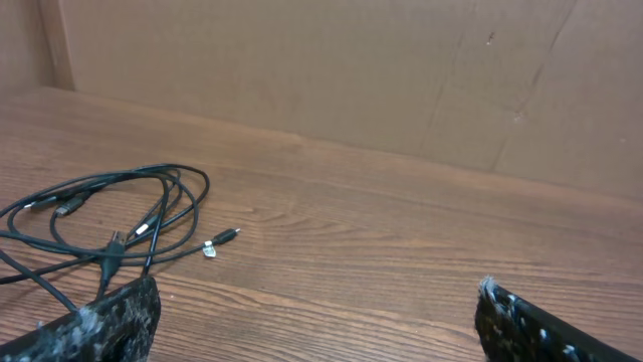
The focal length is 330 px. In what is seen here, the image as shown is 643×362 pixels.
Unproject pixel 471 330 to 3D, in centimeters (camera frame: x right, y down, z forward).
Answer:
(13.8, 13.7, 29.9)

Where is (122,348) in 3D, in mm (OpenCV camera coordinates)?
(-50, 42, 81)

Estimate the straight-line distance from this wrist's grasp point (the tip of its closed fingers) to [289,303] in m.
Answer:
0.211

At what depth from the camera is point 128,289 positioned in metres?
0.082

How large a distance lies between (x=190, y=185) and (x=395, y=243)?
0.874 feet

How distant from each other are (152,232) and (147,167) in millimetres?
130

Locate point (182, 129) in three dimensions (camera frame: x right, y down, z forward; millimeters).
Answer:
(-240, -90, 556)

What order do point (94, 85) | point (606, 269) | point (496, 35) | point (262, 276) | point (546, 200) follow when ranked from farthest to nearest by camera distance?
point (94, 85), point (546, 200), point (496, 35), point (606, 269), point (262, 276)

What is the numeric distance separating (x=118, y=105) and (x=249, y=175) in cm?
33.1

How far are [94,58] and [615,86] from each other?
2.956 feet

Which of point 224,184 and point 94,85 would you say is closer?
point 224,184

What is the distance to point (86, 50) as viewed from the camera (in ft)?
1.880

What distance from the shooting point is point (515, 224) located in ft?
1.555

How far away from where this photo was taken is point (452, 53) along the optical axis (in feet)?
1.746

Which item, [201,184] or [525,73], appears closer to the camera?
[201,184]

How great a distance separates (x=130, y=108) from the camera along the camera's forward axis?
59.2cm

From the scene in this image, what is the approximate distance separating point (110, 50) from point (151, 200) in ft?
1.186

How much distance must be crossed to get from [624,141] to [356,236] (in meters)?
0.559

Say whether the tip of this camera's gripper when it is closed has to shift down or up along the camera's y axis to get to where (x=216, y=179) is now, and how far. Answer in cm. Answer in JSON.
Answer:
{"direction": "up", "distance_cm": 3.7}

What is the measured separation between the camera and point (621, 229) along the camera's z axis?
514 mm

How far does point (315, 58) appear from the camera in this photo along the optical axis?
55.0cm

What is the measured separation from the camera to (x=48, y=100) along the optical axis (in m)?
0.568

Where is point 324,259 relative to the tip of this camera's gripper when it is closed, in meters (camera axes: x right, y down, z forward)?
(0.002, 0.049, 0.251)

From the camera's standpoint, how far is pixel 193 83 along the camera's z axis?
0.585 meters

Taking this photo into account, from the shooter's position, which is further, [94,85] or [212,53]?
[94,85]

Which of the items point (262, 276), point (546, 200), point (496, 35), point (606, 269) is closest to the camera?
point (262, 276)

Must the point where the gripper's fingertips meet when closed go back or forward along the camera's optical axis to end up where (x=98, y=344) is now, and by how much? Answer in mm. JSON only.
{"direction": "back", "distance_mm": 25}
